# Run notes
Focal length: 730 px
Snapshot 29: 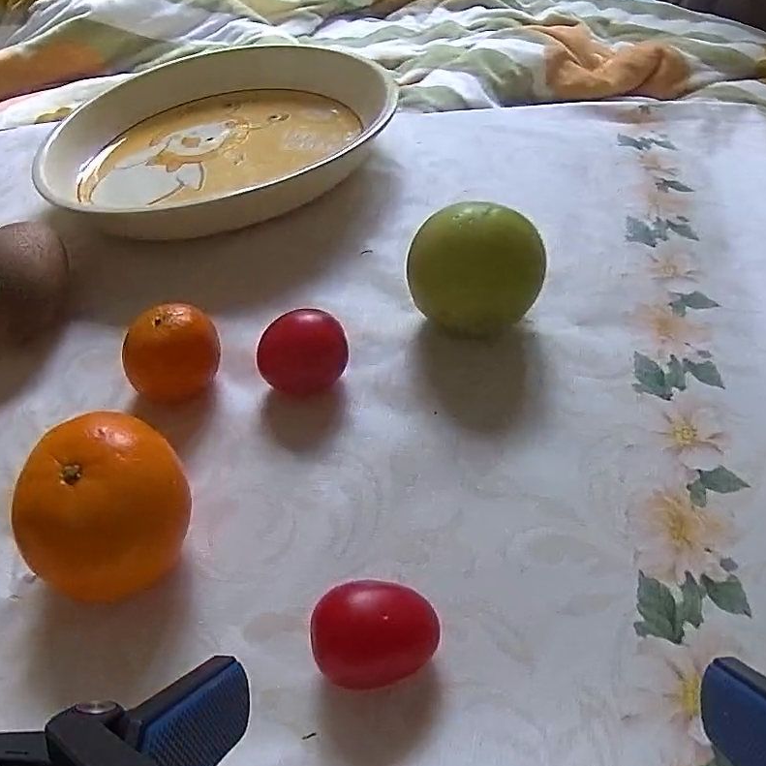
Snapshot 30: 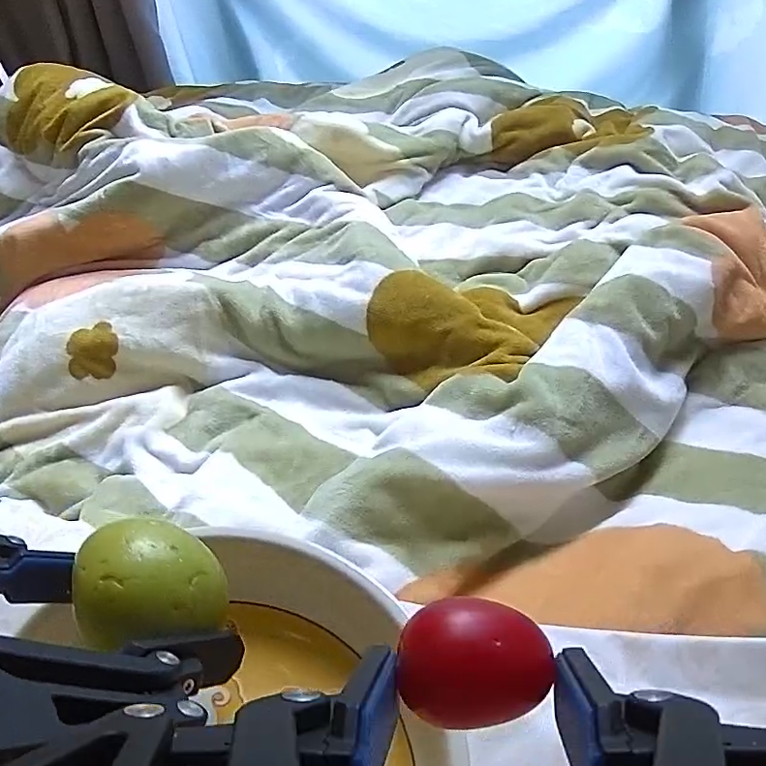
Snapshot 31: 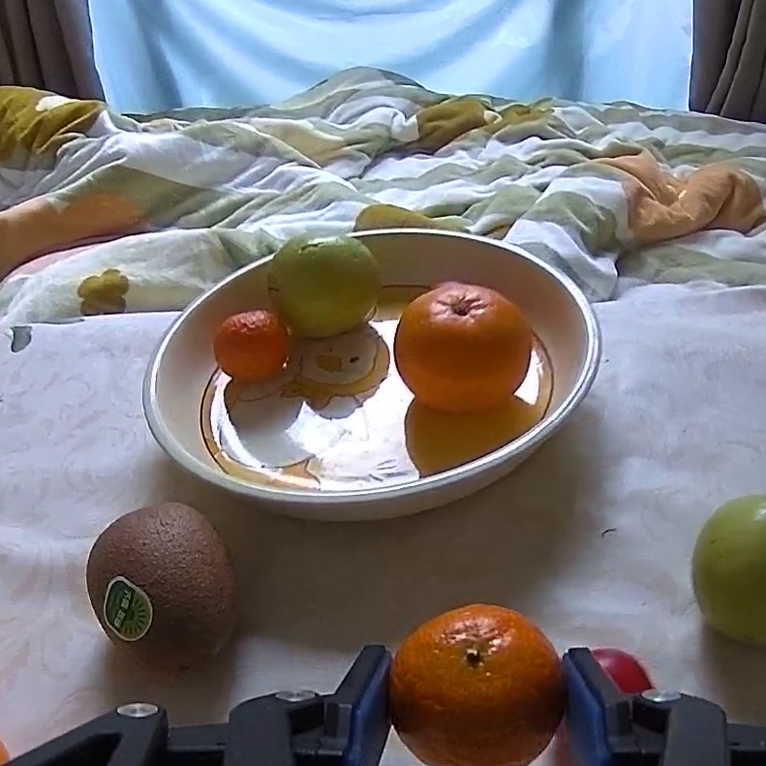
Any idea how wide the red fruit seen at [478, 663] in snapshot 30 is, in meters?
Roughly 0.030 meters
